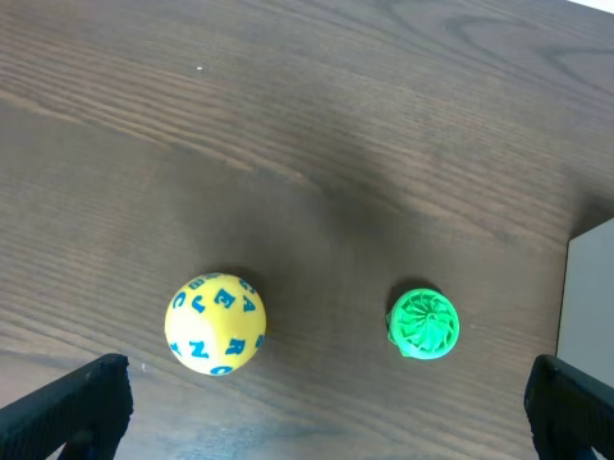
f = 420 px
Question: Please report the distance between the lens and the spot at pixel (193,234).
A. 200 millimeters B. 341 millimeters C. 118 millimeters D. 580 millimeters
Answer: B.

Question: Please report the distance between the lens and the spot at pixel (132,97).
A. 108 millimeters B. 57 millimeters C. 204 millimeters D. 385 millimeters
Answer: D.

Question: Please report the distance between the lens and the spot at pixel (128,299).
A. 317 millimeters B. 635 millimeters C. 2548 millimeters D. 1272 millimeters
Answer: A.

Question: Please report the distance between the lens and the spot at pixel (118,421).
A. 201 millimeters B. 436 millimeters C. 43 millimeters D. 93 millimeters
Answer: D.

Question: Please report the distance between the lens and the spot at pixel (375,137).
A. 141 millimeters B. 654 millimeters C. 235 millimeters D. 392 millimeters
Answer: D.

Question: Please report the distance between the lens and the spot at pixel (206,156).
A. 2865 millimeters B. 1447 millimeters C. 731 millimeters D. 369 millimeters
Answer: D.

